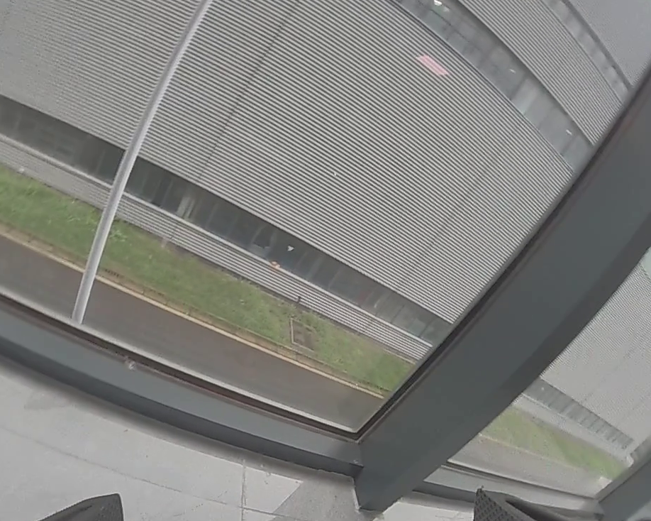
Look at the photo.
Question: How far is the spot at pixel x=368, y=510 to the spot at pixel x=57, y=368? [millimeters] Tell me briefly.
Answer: From the spot at pixel x=368, y=510 to the spot at pixel x=57, y=368 it is 639 millimeters.

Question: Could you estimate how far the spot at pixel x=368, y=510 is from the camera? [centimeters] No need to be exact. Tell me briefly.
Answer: The z-distance from the camera to the spot at pixel x=368, y=510 is 63 centimeters.

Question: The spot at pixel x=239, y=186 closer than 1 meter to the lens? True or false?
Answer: True.

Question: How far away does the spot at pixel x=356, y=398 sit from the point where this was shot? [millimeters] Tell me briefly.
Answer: The depth of the spot at pixel x=356, y=398 is 702 millimeters.

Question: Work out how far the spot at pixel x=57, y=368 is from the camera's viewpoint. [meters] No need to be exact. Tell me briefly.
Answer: The estimated depth of the spot at pixel x=57, y=368 from the camera is 0.47 meters.

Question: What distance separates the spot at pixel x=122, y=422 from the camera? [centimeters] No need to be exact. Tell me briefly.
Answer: Seen from the camera, the spot at pixel x=122, y=422 lies at a depth of 50 centimeters.

